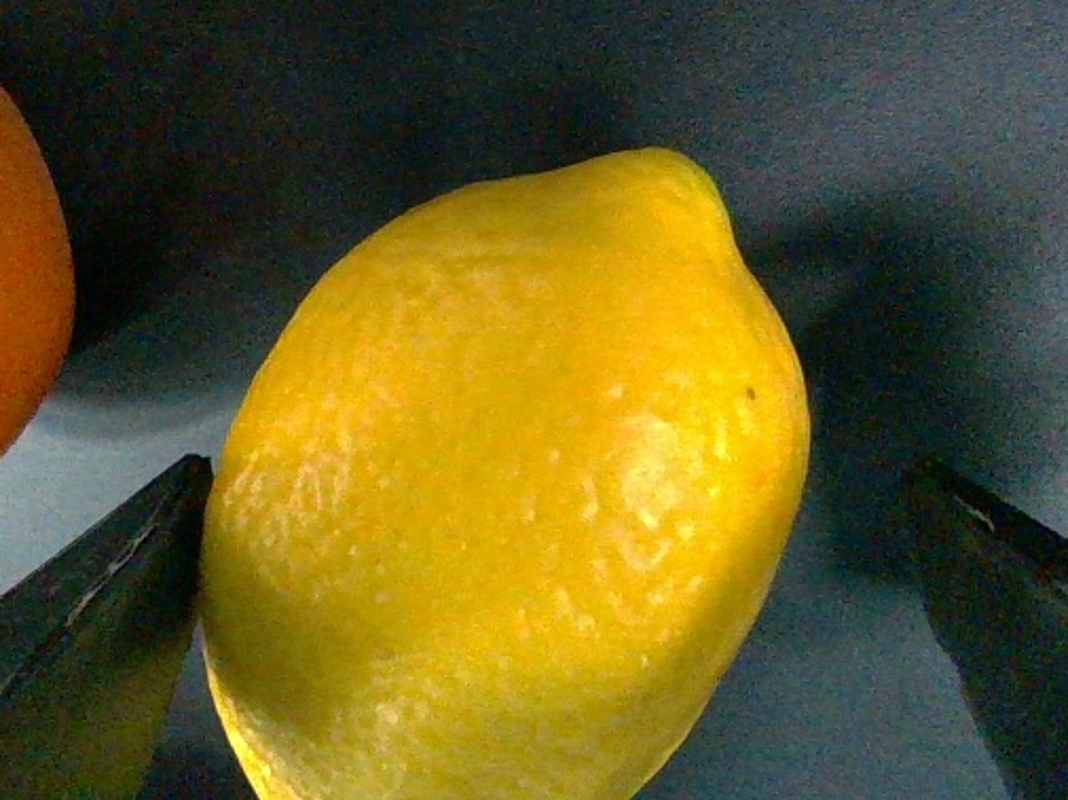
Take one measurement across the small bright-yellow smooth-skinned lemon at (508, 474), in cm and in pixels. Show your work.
Actual span ~ 6.1 cm
Opposite edges: (216, 474), (806, 474)
Span in the image = 806 - 216 = 590 px
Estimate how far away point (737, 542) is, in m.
0.077
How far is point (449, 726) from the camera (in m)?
0.076
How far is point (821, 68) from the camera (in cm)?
12.0
